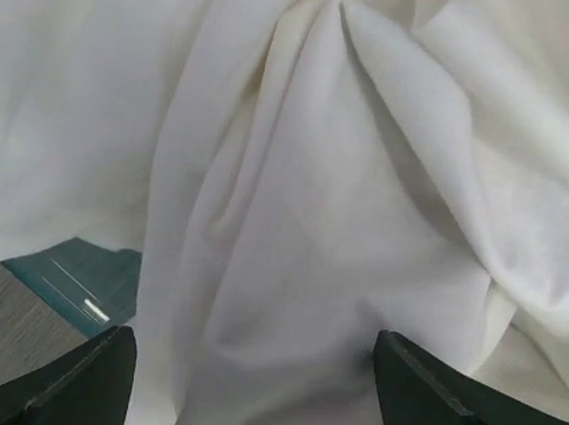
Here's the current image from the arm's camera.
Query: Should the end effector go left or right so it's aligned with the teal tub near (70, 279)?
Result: left
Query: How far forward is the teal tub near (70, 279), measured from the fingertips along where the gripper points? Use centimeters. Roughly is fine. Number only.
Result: 8
